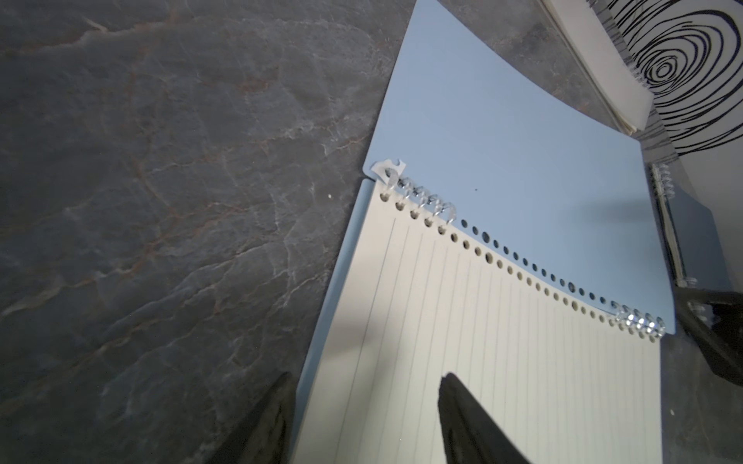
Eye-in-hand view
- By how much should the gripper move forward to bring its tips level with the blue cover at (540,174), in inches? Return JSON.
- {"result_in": 5.8}
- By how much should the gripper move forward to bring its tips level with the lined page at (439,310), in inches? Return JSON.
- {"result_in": 1.6}
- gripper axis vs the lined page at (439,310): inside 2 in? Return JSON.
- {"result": true}
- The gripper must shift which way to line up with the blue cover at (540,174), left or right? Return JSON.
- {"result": "right"}
